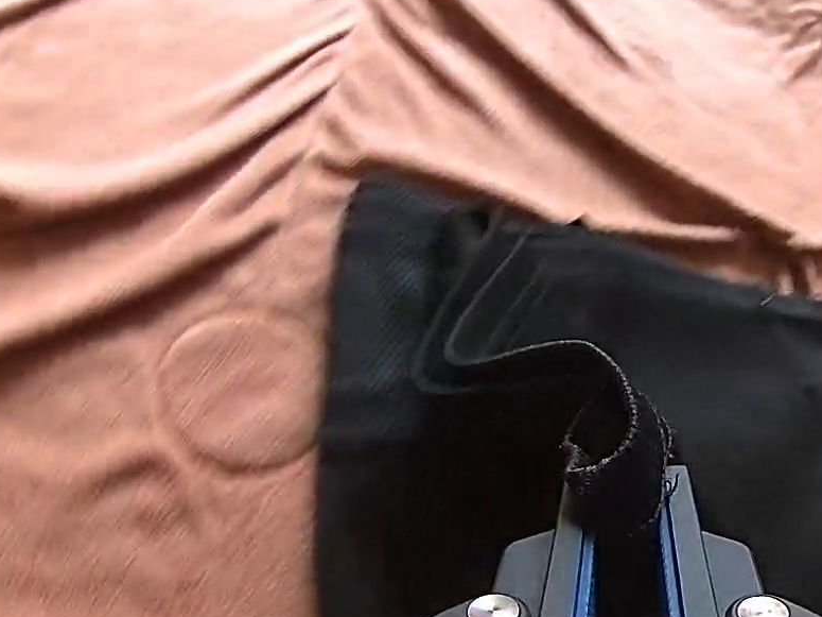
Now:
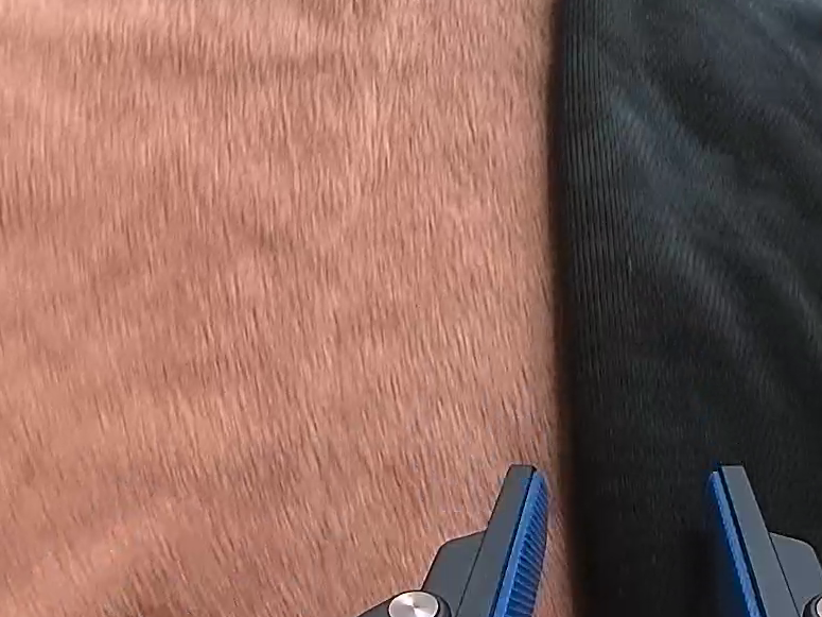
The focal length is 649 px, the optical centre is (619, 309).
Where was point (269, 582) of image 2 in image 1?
out of view
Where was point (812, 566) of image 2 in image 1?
on the gripper
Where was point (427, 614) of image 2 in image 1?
on the gripper
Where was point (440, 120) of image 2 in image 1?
out of view
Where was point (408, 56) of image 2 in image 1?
out of view
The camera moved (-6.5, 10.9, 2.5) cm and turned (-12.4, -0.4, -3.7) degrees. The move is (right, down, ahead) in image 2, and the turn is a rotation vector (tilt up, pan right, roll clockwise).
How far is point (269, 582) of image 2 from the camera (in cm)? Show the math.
Match in image 1: out of view, so can't triangulate
Depth ≈ 8.8 cm
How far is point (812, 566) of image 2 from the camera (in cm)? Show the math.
Match in image 1: it moves with the camera, so can't triangulate
Depth ≈ 8.9 cm
